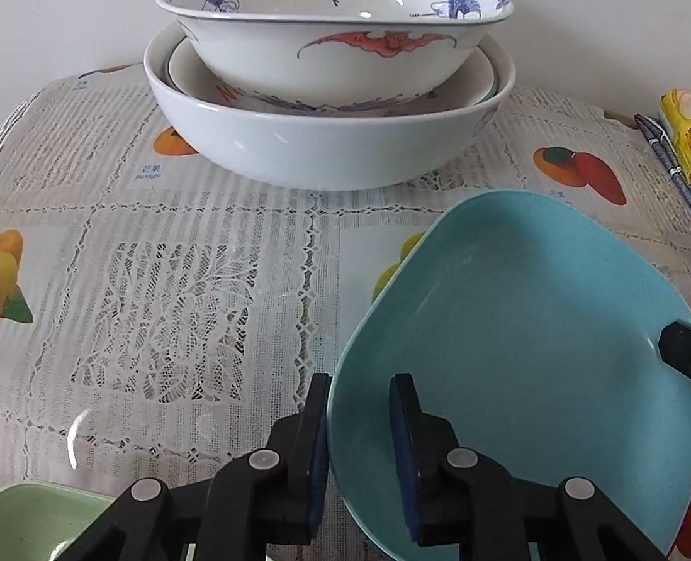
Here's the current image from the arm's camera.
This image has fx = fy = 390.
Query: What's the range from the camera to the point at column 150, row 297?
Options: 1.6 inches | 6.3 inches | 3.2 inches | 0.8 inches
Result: 6.3 inches
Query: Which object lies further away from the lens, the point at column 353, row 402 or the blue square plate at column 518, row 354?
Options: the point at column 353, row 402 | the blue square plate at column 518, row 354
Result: the blue square plate at column 518, row 354
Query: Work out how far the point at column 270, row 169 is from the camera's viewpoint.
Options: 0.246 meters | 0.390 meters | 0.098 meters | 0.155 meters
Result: 0.155 meters
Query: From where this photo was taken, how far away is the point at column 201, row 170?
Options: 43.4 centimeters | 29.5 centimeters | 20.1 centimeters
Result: 20.1 centimeters
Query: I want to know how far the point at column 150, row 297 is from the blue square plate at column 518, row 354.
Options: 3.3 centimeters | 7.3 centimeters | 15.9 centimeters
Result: 15.9 centimeters
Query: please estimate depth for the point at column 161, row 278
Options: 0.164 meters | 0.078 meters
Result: 0.164 meters
